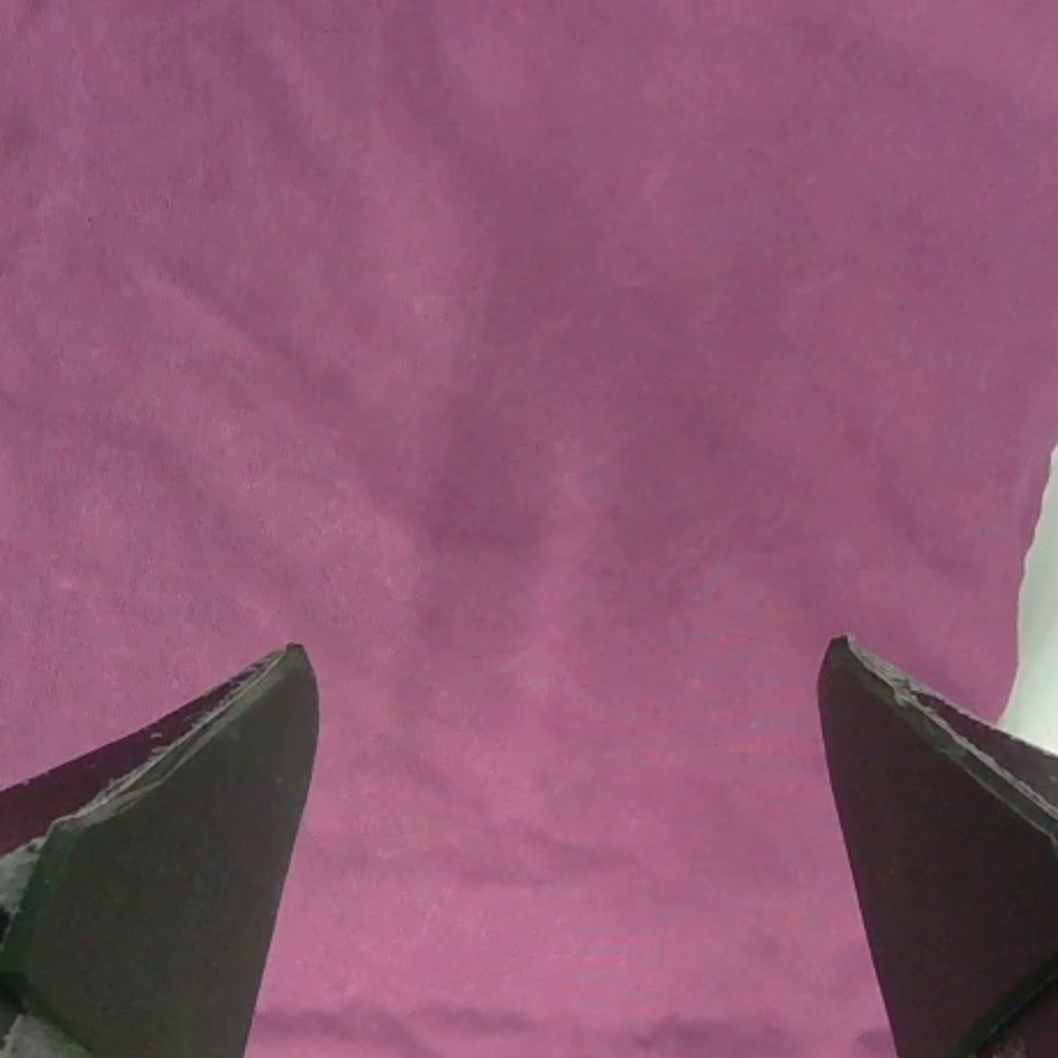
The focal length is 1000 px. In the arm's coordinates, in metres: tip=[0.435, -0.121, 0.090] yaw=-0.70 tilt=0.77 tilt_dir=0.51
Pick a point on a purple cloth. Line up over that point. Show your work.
Purple cloth: at (477, 345)
Spot straight below the gripper: (456, 574)
Offset right in the picture ≈ 0.006 m
Offset up in the picture ≈ 0.051 m
Picture right, in the arm's axes = (cos(yaw), sin(yaw)) = (cos(-0.70), sin(-0.70)) = (0.765, -0.644)
Picture up, in the arm's axes = (-sin(yaw), cos(yaw)) = (0.644, 0.765)
Move = offset right × picture right + offset up × picture up = 0.006 × (0.765, -0.644) + 0.051 × (0.644, 0.765) = (0.037, 0.035) m
New position = tip + move = (0.435, -0.121) + (0.037, 0.035) = (0.472, -0.086) m
Distance to move = √(0.037² + 0.035²) = 0.051 m
Lined up already (within 0.02 m)? 0.051 ≥ 0.02, so no
